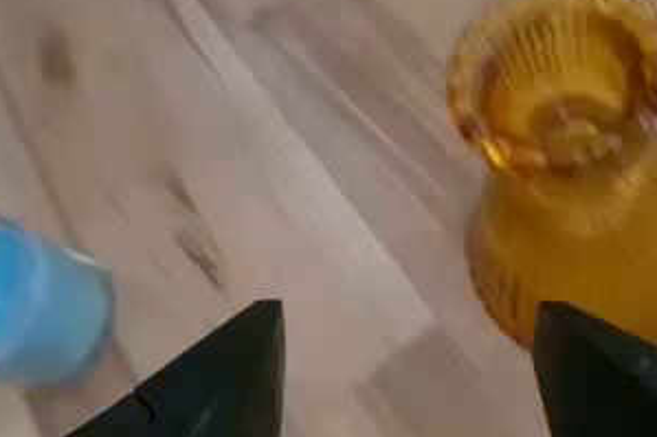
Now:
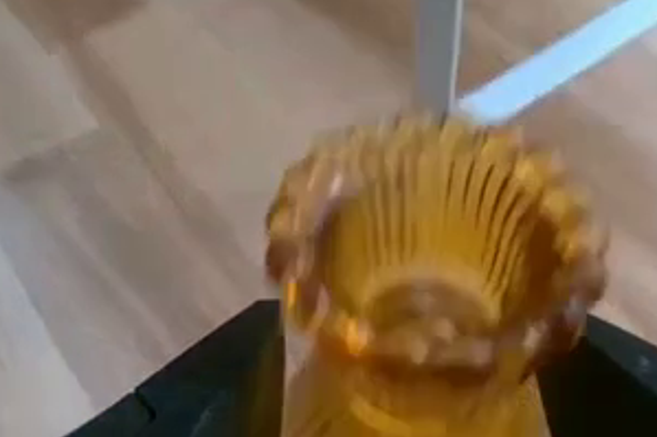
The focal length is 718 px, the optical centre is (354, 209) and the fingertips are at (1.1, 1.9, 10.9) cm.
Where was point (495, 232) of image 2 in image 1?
[600, 54]
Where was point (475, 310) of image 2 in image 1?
[602, 108]
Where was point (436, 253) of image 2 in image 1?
[561, 78]
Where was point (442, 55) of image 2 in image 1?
out of view
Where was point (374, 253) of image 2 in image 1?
[517, 89]
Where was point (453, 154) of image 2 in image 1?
[555, 7]
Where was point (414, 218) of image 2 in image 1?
[540, 59]
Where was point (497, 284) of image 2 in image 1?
[612, 86]
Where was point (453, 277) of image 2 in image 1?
[578, 90]
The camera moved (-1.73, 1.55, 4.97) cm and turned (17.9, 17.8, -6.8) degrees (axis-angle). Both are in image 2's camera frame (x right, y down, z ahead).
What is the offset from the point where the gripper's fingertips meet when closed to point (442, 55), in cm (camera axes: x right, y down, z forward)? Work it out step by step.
In image 1: out of view, so can't triangulate
Depth: about 19.0 cm
Right of the camera = (x - centre x) * depth / focal length = (442 - 354) * 19.0 / 718 = 2.3 cm
Down from the camera = (y - centre y) * depth / focal length = (55 - 209) * 19.0 / 718 = -4.1 cm
Offset = (right, down, depth) - fingertips = (2.3, -4.1, 19.0) - (1.1, 1.9, 10.9) = (1.2, -6.0, 8.1) cm
Between the fingers? no
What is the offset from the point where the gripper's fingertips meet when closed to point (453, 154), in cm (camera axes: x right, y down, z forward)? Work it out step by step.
In image 1: (555, 7)
Lens distortion: small
With the camera's turn undone = (555, 7) rotated by (-17.9, -17.8, 6.8) degrees = (331, 251)
Disparity in x = 331 - 453 = -122 px
Pixels from centre = 331 - 354 = -23 px
Depth = (focal length * move right - pixels from centre * move ahead) / disparity = (718 * (-1.73) - (-23) * 4.97) / (-122) = (-1242.14 - (-114.31)) / (-122) = -1127.83 / (-122) = 9.2 cm
Right of the camera = (x - centre x) * depth / focal length = (453 - 354) * 9.2 / 718 = 1.3 cm
Down from the camera = (y - centre y) * depth / focal length = (154 - 209) * 9.2 / 718 = -0.7 cm
Offset = (right, down, depth) - fingertips = (1.3, -0.7, 9.2) - (1.1, 1.9, 10.9) = (0.2, -2.6, -1.7) cm
Between the fingers? no
